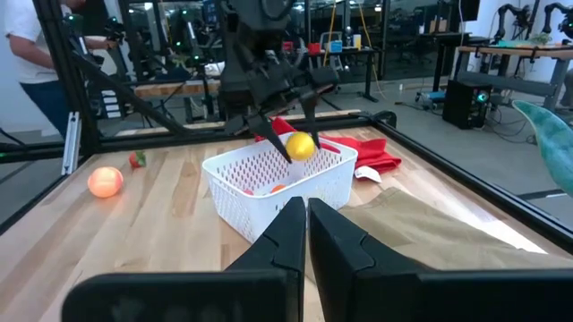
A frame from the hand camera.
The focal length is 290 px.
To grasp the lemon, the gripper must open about 42 mm.
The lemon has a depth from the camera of 420 mm.
